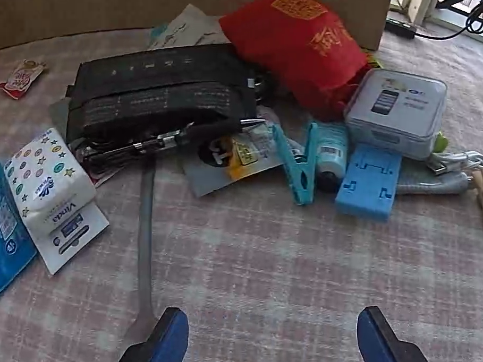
Query: Viewed upside down, would the white tissue pack look higher in the photo than the red pouch at column 296, row 36?
Result: yes
Query: Which direction, left or right as seen by the camera, moves the grey strip horizontally farther from the red pouch at column 296, row 36?
Result: left
Query: Which would a vertical shutter slit moving right-to-left across the frame expose last, the white tissue pack or the black pouch at column 163, row 89?
Result: the white tissue pack
Query: Of the black pouch at column 163, row 89 or the white tissue pack, which one would someone be wrong to call the one on the left in this photo?
Result: the black pouch
